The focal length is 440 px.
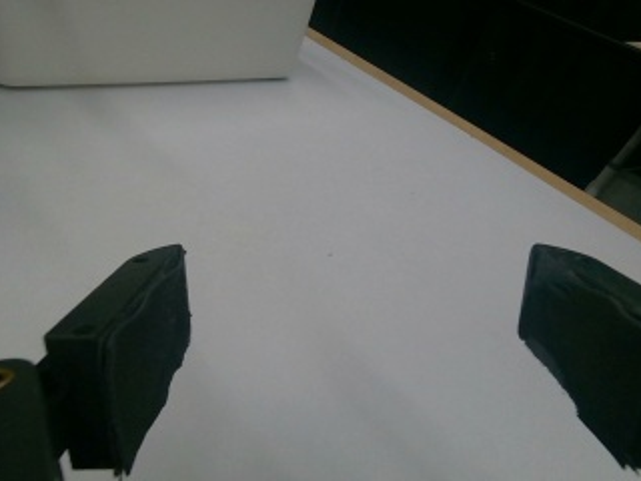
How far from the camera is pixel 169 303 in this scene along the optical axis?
7.7cm

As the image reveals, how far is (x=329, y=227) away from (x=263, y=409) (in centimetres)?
13.2

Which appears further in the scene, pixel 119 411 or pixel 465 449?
pixel 465 449

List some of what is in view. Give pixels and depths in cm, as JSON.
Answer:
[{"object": "bin", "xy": [133, 41], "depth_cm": 31.6}]

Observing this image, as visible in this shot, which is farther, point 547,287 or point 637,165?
point 637,165

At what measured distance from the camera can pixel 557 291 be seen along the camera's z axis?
0.281 feet

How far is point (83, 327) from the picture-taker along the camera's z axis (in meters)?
0.061

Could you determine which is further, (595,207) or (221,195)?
(595,207)

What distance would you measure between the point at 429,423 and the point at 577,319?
0.127m

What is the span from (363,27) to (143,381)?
1.733 m

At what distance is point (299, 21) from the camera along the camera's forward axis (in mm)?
398

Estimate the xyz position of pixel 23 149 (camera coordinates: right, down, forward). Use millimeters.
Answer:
(-172, -53, 249)

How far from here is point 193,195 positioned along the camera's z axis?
26.1 cm

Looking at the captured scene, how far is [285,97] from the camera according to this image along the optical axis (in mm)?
410

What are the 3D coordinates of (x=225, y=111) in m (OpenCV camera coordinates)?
(-0.078, -0.105, 0.354)

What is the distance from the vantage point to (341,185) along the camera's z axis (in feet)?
1.044

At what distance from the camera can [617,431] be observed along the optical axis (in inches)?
2.87

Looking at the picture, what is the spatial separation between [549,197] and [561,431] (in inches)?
10.35
